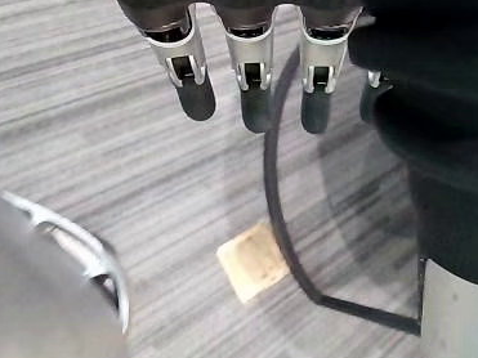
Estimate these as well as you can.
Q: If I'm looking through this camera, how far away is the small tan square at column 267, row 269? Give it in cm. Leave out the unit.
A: 59.7
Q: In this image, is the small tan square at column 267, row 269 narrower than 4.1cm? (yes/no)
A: No
